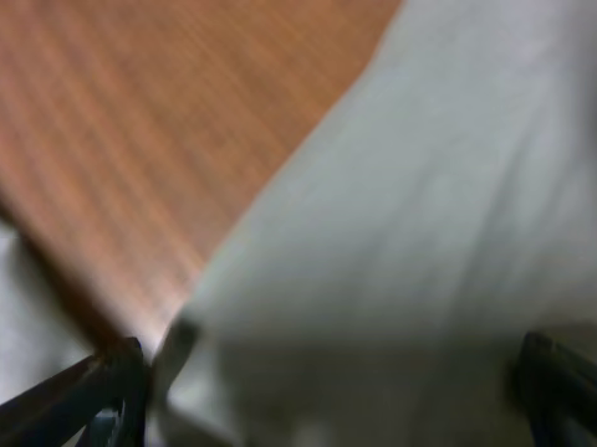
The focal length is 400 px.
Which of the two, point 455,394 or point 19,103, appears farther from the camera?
point 19,103

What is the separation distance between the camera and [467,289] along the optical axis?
0.098m

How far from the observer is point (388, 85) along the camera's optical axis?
11.1 centimetres

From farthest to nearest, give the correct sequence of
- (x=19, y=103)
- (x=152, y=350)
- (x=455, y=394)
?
(x=19, y=103), (x=152, y=350), (x=455, y=394)

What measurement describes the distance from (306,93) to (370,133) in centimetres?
2.3

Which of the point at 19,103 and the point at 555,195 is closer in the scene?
the point at 555,195

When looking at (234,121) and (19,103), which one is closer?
(234,121)

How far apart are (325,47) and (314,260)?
0.062 meters

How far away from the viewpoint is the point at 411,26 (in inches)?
4.40

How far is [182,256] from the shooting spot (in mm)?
120

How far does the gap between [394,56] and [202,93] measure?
0.059 metres

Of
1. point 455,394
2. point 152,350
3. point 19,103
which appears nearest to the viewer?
point 455,394

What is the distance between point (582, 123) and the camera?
0.097 meters

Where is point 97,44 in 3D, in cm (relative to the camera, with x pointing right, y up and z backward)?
(-6.7, 6.0, -13.9)

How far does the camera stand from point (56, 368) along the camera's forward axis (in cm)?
12.6

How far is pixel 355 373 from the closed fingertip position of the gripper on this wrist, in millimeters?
12

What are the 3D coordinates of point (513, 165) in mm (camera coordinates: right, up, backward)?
(55, 15, -99)

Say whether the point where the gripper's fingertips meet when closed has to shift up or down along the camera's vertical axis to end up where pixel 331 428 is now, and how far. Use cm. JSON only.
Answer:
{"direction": "down", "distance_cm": 1.8}

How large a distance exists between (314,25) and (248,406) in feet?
0.361

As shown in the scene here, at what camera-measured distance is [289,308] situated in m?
0.110

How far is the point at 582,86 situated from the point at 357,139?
0.194 feet

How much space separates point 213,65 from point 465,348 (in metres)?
0.109

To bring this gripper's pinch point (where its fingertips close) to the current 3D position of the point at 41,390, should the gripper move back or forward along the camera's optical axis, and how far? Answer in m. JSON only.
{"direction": "back", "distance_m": 0.024}

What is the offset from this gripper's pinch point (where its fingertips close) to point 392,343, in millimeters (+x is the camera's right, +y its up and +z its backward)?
(17, 4, -7)

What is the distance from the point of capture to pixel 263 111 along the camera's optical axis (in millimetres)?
120

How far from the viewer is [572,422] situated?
7.0 centimetres

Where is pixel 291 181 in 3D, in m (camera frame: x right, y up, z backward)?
(-0.002, 0.012, -0.115)
